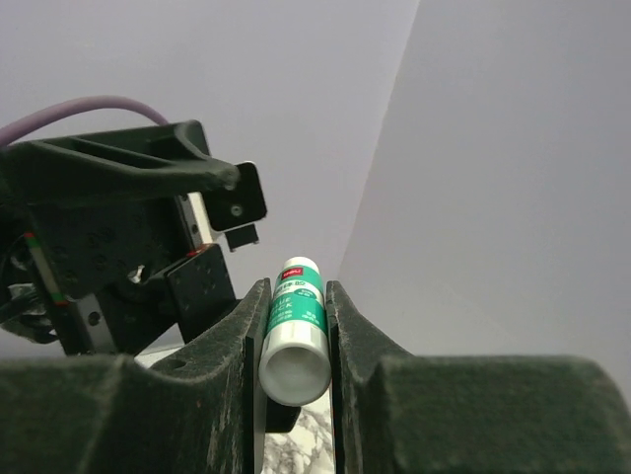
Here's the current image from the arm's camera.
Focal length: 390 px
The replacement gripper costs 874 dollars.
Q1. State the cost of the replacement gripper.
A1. 874 dollars

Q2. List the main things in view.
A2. Gripper fingers, a green-and-white tube, black robot parts, a purple cable, pale walls

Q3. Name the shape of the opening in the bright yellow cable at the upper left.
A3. The cable is purple, not yellow, and no opening is visible

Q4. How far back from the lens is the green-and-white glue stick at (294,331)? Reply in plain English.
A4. Along the camera's viewing axis, the green-and-white glue stick at (294,331) is 10.5 centimeters out.

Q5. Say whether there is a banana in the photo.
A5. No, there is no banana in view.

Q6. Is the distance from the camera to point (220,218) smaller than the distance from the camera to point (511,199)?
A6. Yes.

